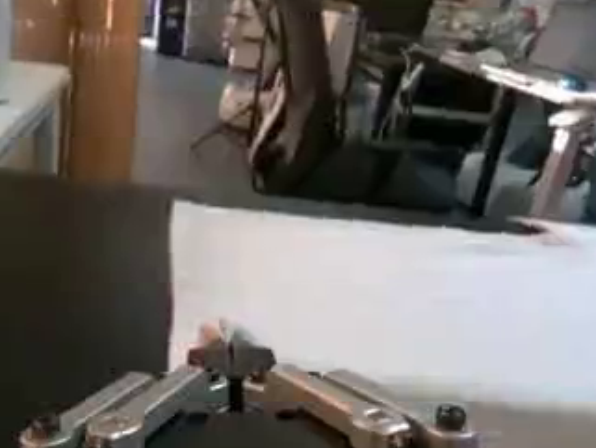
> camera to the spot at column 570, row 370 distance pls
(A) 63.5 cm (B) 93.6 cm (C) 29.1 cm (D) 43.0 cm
(D)
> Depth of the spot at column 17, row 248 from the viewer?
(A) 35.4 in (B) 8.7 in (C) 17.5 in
(C)
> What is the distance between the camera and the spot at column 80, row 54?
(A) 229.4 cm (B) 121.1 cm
(A)
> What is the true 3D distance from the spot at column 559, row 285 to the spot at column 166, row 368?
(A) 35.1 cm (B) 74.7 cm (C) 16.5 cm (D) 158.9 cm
(A)
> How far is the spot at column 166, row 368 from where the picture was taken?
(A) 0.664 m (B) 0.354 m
(B)
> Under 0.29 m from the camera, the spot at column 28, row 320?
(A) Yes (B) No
(B)
